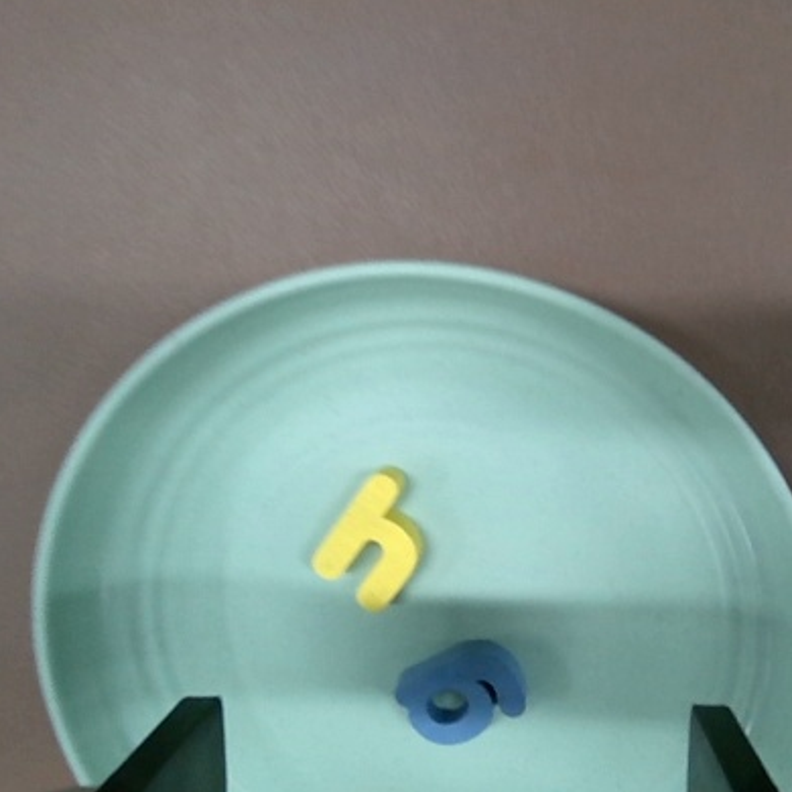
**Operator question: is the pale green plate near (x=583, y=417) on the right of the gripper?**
Yep

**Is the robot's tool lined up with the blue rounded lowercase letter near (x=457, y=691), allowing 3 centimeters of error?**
Yep

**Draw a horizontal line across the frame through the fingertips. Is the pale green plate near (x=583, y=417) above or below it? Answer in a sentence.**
In the frame, the pale green plate near (x=583, y=417) is above the fingertips.

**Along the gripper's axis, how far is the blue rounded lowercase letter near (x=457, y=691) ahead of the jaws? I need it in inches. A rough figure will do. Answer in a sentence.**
The along-axis distance from the fingertips to the blue rounded lowercase letter near (x=457, y=691) works out to 2 inches.

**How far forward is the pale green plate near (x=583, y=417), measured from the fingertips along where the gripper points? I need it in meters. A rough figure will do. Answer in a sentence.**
Only counting the approach direction, the pale green plate near (x=583, y=417) is forward of the fingertip plane by 0.04 meters.

